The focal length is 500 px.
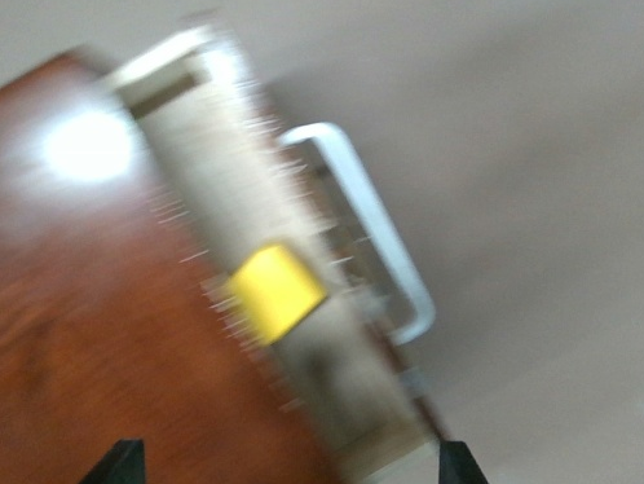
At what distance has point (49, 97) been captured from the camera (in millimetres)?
264

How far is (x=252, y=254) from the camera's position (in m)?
0.330

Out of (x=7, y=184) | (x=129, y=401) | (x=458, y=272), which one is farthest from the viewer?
(x=458, y=272)

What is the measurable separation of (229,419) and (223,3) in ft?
1.178

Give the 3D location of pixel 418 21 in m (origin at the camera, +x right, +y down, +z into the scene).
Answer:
(0.089, -0.203, 0.467)

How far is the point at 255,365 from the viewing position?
0.293 meters

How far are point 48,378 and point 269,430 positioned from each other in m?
0.132

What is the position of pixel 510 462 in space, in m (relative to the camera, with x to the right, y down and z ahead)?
(0.212, 0.248, 0.549)

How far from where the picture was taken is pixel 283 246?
1.083 ft

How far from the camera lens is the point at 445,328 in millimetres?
518

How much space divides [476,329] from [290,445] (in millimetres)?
286

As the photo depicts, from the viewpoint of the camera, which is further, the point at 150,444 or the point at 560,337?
the point at 560,337

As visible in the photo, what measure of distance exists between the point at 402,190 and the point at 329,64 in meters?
0.137

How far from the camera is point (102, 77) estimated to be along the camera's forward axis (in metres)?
0.279

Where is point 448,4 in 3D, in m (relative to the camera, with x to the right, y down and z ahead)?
(0.116, -0.218, 0.466)

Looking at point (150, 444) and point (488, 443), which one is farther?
point (488, 443)

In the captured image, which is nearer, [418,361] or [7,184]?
[7,184]

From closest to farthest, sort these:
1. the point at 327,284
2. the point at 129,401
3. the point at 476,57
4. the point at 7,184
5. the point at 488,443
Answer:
the point at 7,184 < the point at 129,401 < the point at 327,284 < the point at 476,57 < the point at 488,443

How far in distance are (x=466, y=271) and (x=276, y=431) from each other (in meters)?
0.286

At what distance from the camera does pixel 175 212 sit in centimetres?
27.8

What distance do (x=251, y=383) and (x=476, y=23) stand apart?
0.383 m

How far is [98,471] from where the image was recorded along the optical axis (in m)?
0.128

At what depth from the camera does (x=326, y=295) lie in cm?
33.5
